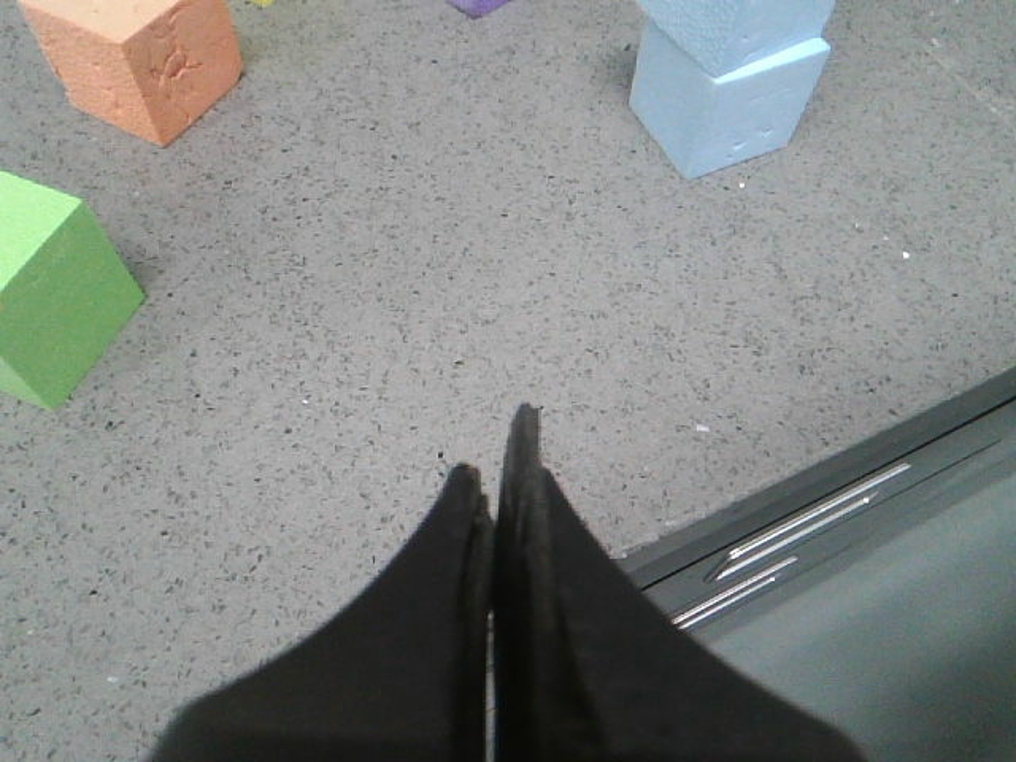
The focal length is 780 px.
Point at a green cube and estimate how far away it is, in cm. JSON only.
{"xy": [51, 286], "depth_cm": 28.3}
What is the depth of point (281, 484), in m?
0.29
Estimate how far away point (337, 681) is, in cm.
6.3
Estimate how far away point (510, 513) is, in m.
0.11
